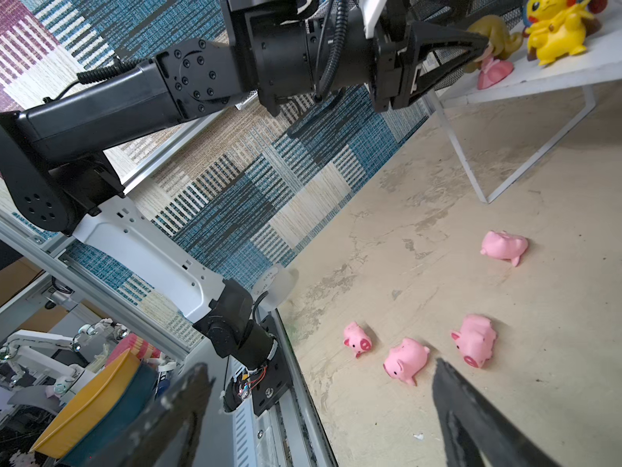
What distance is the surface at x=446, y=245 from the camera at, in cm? 37.6 cm
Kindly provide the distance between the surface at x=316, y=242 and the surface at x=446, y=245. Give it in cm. 36.9 cm
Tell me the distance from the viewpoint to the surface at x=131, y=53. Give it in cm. 60.2 cm
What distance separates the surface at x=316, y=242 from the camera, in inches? 27.4 in
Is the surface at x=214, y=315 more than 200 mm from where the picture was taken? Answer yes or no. yes
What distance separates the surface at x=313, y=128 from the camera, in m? 0.749 m
